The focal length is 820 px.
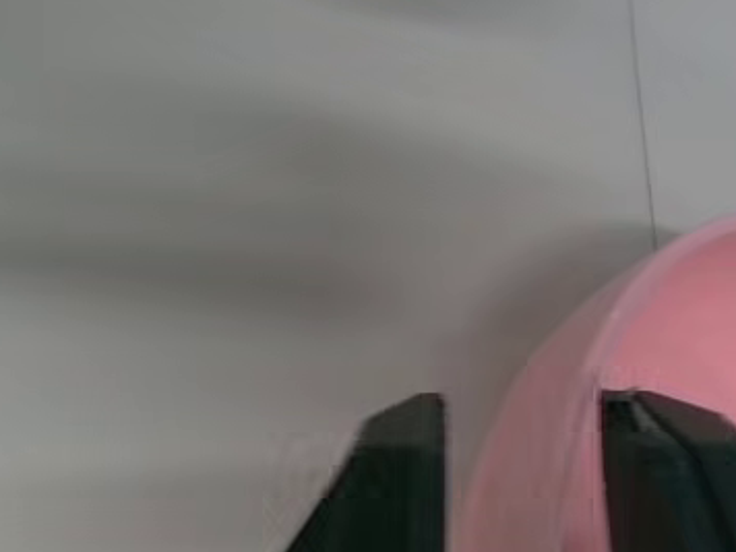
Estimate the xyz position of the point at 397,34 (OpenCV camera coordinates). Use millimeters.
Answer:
(7, -56, 194)

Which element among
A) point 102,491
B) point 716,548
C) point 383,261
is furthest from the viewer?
point 383,261

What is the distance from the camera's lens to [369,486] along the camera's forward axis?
0.241 ft

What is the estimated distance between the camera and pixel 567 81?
0.723 feet

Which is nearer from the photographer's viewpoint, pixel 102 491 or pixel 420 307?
pixel 102 491

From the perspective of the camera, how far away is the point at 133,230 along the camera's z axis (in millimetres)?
153

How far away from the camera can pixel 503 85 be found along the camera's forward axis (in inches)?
8.19

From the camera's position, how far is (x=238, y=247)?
162 mm

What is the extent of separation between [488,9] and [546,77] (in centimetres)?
2.3

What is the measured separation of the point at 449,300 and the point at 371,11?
0.225 feet

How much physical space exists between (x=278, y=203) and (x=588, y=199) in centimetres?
8.9

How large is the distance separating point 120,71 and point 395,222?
0.204 feet

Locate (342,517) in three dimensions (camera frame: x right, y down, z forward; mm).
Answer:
(-2, 21, 70)

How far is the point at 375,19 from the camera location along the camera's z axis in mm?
192

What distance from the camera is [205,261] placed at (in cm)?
15.9

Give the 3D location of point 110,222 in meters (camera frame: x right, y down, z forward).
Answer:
(-0.046, -0.009, 0.152)

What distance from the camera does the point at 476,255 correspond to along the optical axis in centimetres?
19.1

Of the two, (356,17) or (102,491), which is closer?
(102,491)

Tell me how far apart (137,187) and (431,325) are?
66mm

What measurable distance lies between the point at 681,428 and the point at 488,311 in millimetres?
113

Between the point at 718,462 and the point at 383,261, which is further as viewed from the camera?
the point at 383,261

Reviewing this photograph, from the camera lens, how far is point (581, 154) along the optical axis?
0.217 m

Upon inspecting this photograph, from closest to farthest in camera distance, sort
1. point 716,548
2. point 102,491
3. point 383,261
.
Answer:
point 716,548 < point 102,491 < point 383,261
